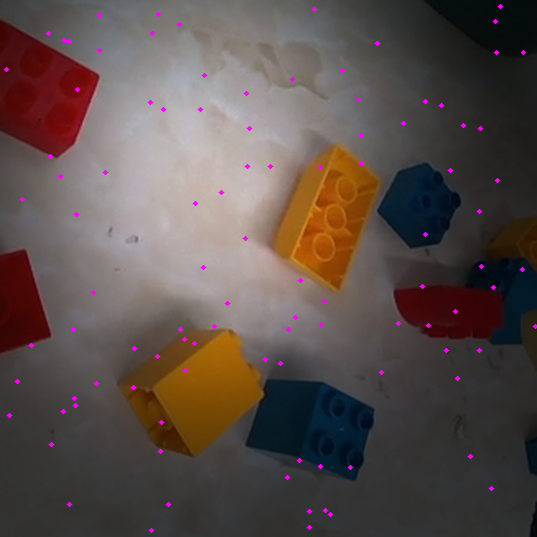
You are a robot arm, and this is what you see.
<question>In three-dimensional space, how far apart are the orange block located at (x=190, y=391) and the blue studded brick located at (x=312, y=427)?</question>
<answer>5.4 cm</answer>
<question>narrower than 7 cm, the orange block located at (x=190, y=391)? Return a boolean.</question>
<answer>true</answer>
